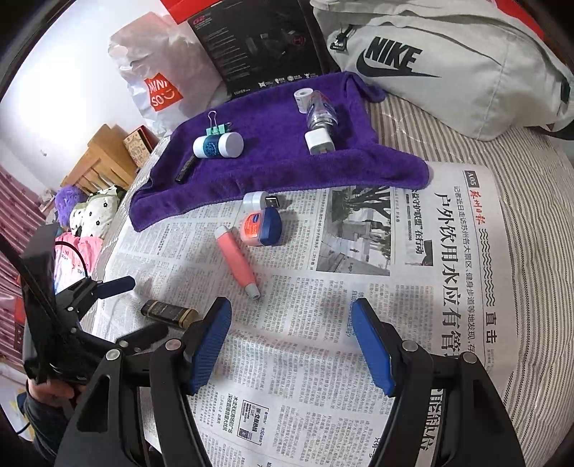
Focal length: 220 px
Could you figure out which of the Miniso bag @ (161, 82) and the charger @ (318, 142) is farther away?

the Miniso bag

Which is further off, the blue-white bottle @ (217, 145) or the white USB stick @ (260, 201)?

the blue-white bottle

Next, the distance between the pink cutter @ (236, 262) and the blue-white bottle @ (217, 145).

16.8 cm

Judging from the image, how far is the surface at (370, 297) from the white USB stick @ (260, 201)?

13.0 cm

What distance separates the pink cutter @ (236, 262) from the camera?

19.6 cm

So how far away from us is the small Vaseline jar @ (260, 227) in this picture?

19.2 cm

